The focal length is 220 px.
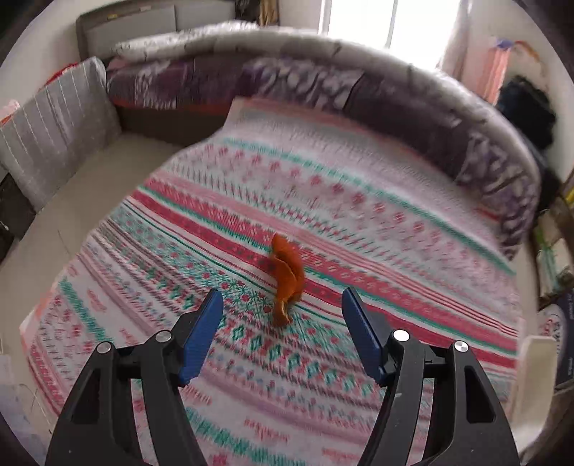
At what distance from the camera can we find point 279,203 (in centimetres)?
25.1

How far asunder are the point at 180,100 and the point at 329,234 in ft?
2.060

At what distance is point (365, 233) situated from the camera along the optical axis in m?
0.233

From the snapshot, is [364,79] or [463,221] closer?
[463,221]

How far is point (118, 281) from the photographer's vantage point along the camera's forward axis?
18.4 cm

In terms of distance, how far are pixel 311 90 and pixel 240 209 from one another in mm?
323

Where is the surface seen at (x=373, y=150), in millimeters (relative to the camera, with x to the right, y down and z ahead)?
(151, -144, 324)

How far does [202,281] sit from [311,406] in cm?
14.8

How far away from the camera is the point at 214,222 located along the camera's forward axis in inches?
9.21

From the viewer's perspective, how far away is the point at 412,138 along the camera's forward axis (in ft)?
1.104

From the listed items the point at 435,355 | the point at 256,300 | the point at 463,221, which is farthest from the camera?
the point at 463,221

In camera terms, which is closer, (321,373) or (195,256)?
(321,373)

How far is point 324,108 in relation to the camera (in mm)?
386

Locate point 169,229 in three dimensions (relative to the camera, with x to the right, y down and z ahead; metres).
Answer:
(-0.128, -0.009, 0.226)

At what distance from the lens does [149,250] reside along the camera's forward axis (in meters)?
0.208

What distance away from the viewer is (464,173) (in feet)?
1.031

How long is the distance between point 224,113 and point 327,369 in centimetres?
57.2
